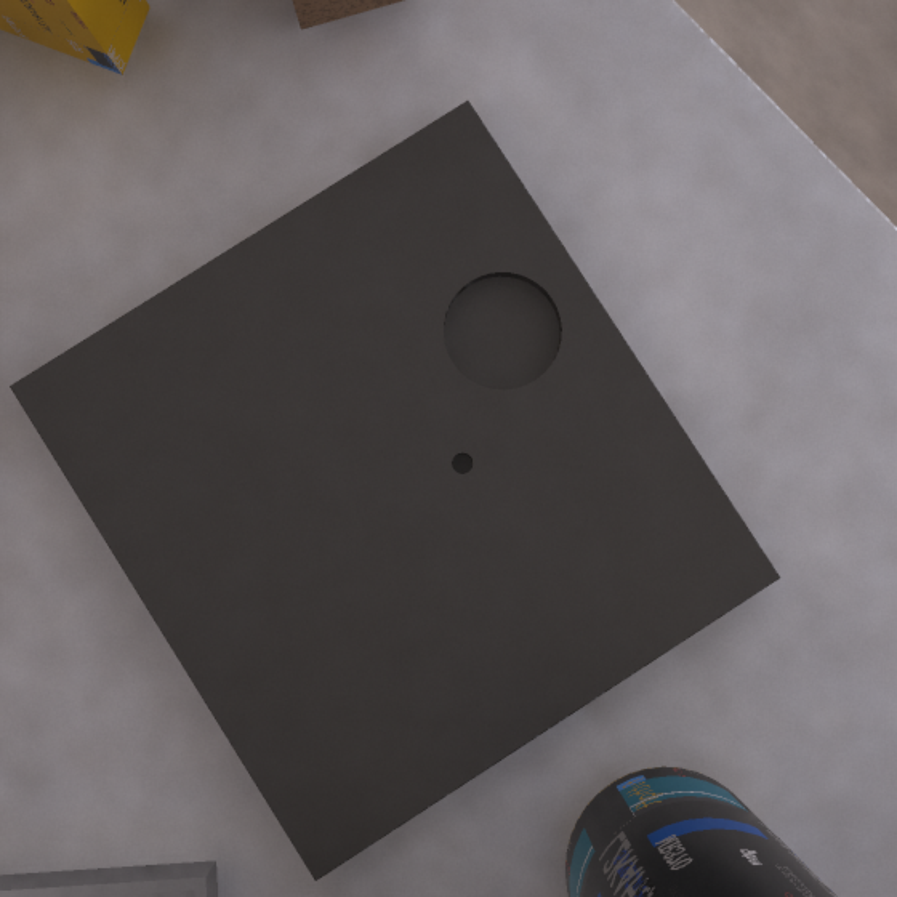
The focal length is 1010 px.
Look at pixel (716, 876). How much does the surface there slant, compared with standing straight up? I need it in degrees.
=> 0
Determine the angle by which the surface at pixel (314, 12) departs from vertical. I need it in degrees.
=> 0
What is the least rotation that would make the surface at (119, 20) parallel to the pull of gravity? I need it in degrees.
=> 0
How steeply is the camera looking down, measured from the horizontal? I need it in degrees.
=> 87
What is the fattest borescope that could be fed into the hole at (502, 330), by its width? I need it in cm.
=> 4
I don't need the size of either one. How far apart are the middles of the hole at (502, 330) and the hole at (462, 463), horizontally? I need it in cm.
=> 5
